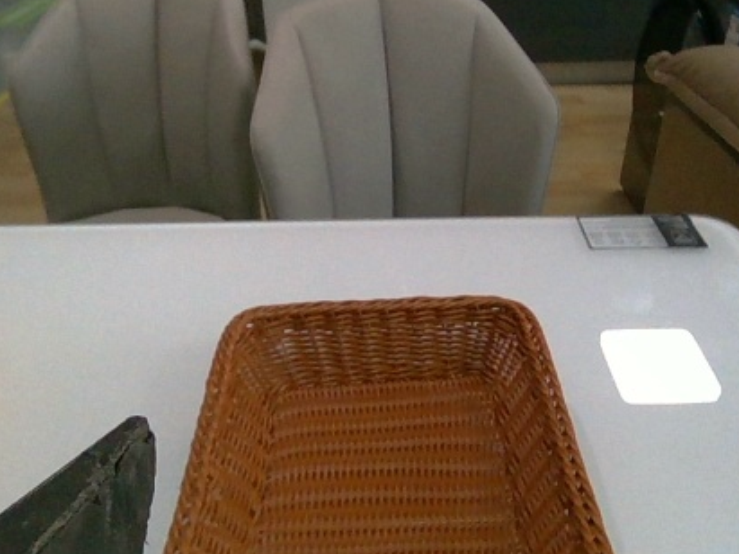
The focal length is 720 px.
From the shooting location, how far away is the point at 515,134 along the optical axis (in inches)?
41.30

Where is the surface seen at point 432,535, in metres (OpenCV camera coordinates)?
(0.041, 0.167, 0.460)

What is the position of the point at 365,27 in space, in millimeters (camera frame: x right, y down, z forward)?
(-5, -373, 1074)

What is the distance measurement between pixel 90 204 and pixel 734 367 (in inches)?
47.66

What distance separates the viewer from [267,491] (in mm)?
489

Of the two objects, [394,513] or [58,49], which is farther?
[58,49]

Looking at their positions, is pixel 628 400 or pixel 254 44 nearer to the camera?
pixel 628 400

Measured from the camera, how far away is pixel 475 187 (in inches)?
44.25

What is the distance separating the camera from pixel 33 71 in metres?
1.28

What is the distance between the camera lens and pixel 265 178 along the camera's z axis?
41.05 inches

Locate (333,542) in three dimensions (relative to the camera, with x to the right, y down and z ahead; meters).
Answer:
(-0.023, 0.170, 0.457)

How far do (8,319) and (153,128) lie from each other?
2.560 feet

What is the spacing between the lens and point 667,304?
2.296 feet

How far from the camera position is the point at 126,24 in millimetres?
1323

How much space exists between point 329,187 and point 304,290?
1.468 feet

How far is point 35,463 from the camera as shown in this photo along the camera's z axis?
1.771ft

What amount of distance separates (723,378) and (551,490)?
26.1 cm

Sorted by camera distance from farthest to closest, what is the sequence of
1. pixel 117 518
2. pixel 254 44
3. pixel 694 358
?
pixel 254 44, pixel 694 358, pixel 117 518

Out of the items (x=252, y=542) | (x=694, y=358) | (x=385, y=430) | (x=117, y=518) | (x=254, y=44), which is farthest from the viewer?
(x=254, y=44)

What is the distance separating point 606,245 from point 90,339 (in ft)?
1.79

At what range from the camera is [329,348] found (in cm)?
57.4

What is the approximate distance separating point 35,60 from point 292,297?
2.863ft

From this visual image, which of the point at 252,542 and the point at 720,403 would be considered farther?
the point at 720,403
